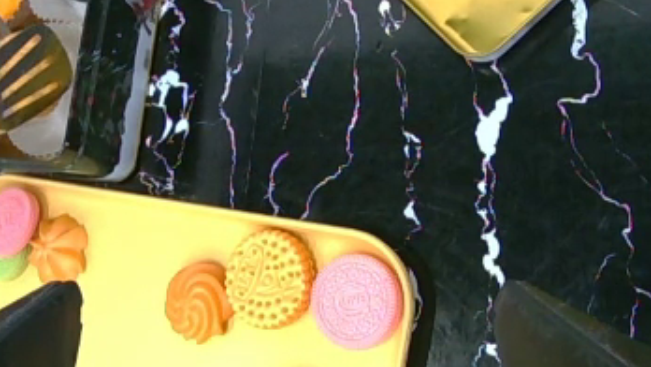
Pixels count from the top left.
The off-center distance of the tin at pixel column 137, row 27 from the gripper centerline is 8.7 cm left.
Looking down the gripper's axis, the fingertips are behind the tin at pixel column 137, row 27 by 26.6 cm.
